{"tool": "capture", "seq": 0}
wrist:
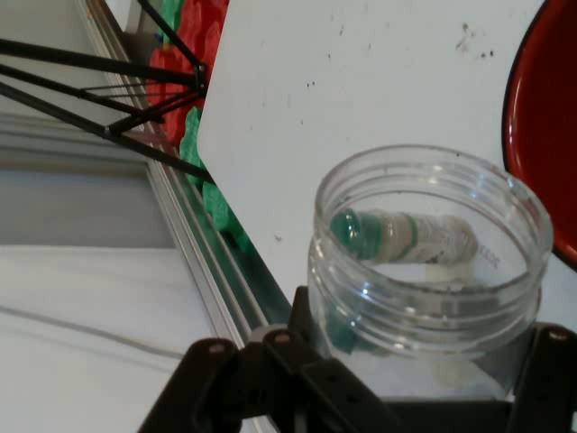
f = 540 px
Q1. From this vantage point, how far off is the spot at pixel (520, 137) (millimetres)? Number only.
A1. 255

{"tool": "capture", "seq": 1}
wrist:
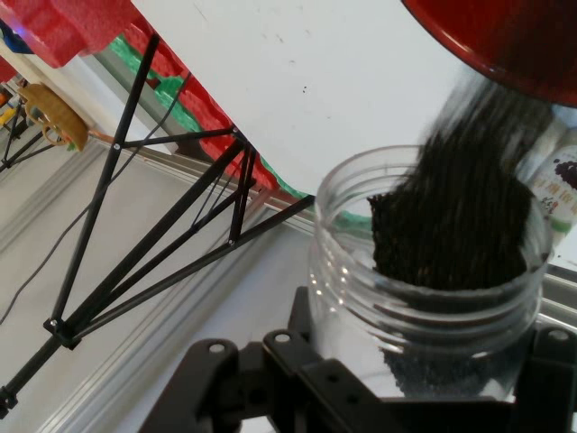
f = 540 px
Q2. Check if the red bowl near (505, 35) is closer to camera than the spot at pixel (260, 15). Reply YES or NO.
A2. YES

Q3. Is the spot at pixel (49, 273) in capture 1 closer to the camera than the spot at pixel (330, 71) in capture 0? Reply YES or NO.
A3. NO

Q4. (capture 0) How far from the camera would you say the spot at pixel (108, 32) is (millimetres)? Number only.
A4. 1657

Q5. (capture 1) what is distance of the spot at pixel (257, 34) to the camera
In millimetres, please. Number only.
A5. 511

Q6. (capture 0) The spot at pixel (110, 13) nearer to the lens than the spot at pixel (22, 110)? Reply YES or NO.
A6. NO

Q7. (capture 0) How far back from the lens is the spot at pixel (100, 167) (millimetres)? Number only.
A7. 1074

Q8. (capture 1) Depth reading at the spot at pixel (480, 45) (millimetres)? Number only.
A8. 240

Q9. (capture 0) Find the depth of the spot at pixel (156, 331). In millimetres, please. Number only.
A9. 759

